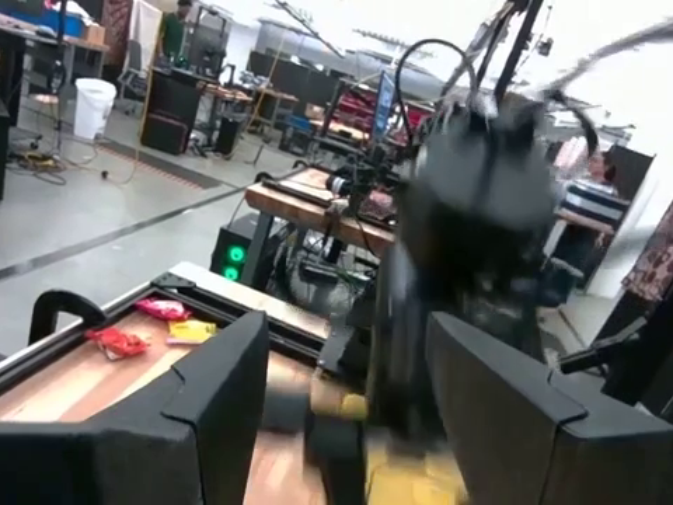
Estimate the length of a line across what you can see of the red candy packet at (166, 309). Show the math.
Real size: about 8.4 cm
Edges: (136, 307), (189, 312)
Size in pixels = sqrt((189 - 136)^2 + (312 - 307)^2) = 53 px
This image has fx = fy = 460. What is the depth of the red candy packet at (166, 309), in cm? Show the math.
Depth = focal length * real size / size in pixels = 460 * 8.4 / 53 = 72.9 cm
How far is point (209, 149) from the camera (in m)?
5.805
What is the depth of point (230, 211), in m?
4.449
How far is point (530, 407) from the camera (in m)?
0.066
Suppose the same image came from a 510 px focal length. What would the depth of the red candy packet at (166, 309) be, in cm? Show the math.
Depth = focal length * real size / size in pixels = 510 * 8.4 / 53 = 80.8 cm
